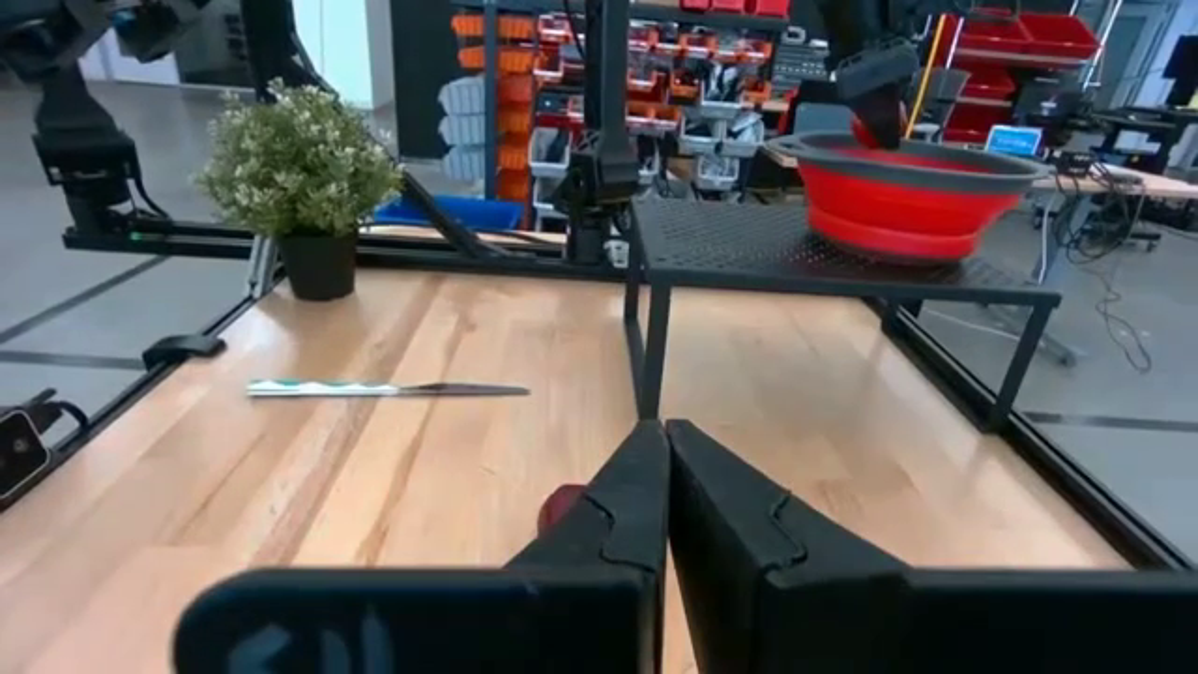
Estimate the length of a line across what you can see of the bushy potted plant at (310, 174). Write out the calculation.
True span ~ 15.4 cm
Edge pixels: (250, 229), (365, 125)
Span in pixels = sqrt((365 - 250)**2 + (229 - 125)**2) = 155 px
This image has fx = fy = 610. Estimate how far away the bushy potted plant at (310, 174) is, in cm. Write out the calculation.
Distance = focal length * true span / span in pixels = 610 * 15.4 / 155 = 60.6 cm
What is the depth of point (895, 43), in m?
0.453
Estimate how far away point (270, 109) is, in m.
0.581
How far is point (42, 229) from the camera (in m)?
3.077
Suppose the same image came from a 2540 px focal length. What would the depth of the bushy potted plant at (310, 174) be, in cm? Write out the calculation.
Distance = focal length * true span / span in pixels = 2540 * 15.4 / 155 = 252.4 cm
